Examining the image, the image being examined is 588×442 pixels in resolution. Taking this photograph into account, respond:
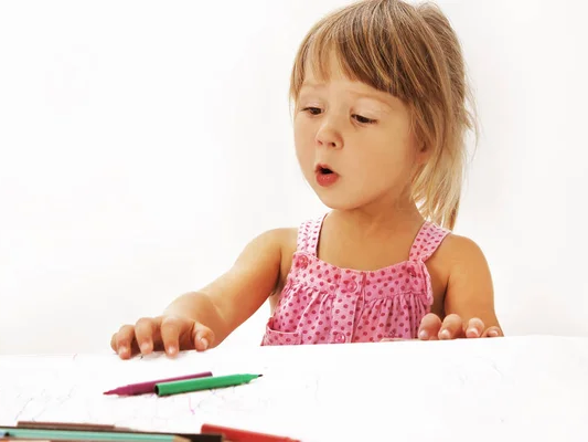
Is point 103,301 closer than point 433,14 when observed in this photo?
No

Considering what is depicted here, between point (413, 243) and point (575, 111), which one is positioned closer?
point (413, 243)

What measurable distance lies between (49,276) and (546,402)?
1002 millimetres

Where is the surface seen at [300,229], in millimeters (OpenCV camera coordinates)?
(7, 9, 1022)

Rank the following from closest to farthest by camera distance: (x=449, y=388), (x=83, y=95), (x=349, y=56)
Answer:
(x=449, y=388) → (x=349, y=56) → (x=83, y=95)

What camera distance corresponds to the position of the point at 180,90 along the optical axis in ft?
4.60

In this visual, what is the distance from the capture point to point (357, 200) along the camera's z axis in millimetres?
921

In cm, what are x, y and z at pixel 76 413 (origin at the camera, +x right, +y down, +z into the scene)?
(-13, 11, 53)

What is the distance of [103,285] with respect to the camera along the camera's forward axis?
141 cm

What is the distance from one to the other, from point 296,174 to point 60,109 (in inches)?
14.6

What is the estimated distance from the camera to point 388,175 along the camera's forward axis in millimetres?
921

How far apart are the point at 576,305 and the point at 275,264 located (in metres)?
0.60

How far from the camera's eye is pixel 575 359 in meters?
0.65

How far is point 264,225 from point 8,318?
0.42 metres

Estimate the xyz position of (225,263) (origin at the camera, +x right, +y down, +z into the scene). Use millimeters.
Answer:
(-106, 66, 1400)

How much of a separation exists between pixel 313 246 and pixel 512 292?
0.52 metres

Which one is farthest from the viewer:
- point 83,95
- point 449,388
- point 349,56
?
point 83,95

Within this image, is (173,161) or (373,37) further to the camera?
(173,161)

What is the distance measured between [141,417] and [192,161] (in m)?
0.91

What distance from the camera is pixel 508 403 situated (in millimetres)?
543

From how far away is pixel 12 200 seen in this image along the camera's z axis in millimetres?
1386

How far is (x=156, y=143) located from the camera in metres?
1.39

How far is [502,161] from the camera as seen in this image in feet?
4.62
